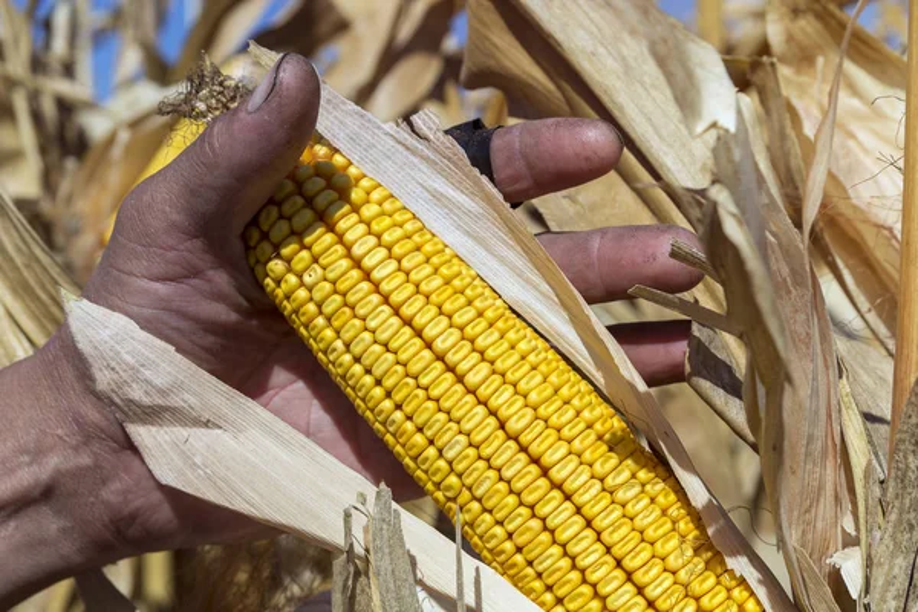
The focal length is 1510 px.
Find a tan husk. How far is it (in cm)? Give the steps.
Location: (520, 285)
Opposite edges: (328, 87), (787, 602)
Apparent span = √((787 − 328)² + (602 − 87)²) = 690 px
True span ≈ 20.9 cm
Distance from the camera = focal length × true span / apparent span = 1510 × 20.9 / 690 = 45.7 cm
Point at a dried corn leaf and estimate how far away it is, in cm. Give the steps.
Location: (782, 361)
Opposite edges: (741, 95), (828, 600)
Apparent span = √((828 − 741)² + (600 − 95)²) = 512 px
True span ≈ 13.2 cm
Distance from the camera = focal length × true span / apparent span = 1510 × 13.2 / 512 = 38.9 cm
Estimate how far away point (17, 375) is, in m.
0.52
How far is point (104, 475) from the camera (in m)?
0.51
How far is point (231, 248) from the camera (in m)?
0.47
